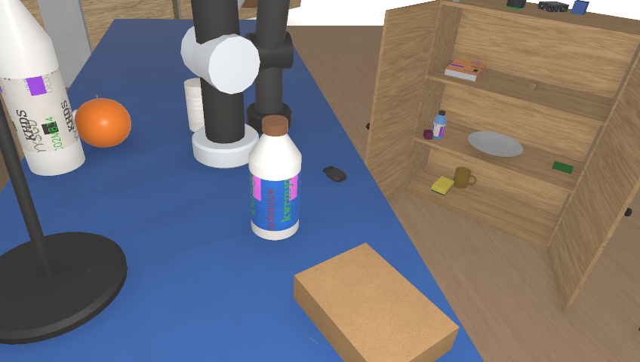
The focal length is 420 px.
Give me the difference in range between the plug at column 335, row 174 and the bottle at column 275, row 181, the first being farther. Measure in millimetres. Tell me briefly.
168 mm more distance.
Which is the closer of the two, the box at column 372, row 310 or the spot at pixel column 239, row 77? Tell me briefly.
Going with the box at column 372, row 310.
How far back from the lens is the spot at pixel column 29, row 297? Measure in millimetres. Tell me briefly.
Looks like 426 mm.
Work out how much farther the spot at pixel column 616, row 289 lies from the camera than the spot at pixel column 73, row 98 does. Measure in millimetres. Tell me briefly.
Estimated 820 mm.
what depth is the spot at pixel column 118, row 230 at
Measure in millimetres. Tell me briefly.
Close to 543 mm.
